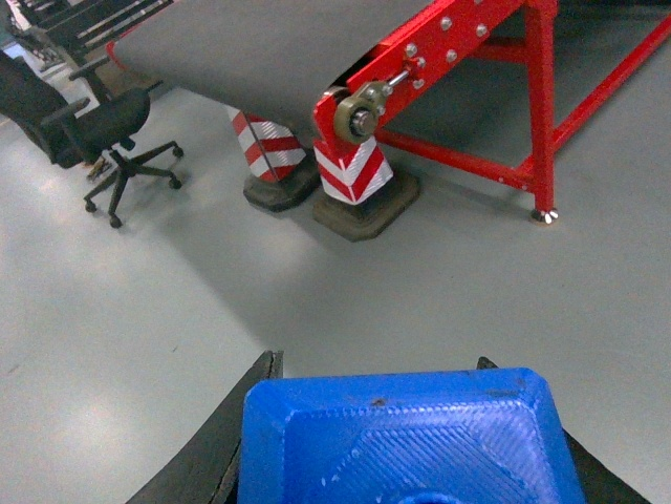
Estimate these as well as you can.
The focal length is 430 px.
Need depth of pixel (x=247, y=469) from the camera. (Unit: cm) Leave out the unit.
6.0
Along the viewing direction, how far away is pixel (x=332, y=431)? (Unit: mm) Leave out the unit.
59
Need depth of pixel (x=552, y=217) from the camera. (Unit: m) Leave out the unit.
1.343
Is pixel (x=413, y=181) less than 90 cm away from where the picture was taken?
No.
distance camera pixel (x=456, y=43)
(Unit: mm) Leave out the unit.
752
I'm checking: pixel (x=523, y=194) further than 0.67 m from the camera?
Yes.
